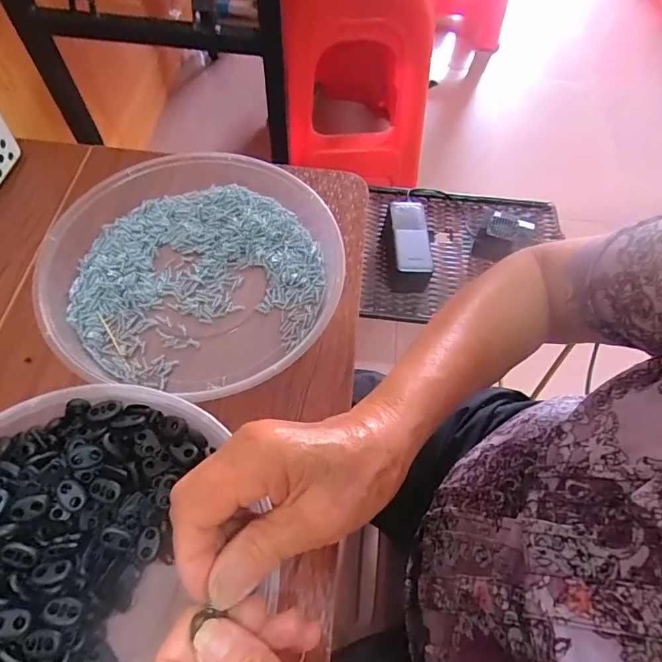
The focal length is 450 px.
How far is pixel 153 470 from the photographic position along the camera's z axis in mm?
287

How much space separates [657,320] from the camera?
248 mm

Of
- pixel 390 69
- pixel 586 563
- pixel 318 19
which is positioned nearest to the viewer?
pixel 586 563

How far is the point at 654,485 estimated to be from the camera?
21.4cm

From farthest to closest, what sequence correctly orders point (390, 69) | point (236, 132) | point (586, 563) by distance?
point (236, 132) > point (390, 69) > point (586, 563)

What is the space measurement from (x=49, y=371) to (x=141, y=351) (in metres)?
0.066

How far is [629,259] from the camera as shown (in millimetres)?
259

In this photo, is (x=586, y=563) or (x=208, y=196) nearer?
(x=586, y=563)

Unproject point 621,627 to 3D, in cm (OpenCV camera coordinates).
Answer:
(13.6, 13.8, 21.1)

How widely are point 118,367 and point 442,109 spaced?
59.01 inches

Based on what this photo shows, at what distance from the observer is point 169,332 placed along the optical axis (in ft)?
1.193

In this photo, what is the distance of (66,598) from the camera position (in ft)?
0.851

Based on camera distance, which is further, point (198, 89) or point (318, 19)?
point (198, 89)

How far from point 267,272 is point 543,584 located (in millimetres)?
294

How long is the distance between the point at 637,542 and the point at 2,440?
36.4cm

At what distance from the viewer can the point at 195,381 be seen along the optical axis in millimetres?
350

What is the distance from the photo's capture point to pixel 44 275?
0.354 metres

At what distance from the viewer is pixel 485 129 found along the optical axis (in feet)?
5.828

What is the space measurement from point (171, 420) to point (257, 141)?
1.010 metres

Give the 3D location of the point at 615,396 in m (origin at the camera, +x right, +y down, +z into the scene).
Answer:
(0.162, 0.037, 0.257)

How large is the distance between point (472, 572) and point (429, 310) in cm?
38.2

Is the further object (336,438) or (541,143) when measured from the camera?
(541,143)

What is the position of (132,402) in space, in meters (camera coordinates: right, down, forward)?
(-0.134, 0.048, 0.305)
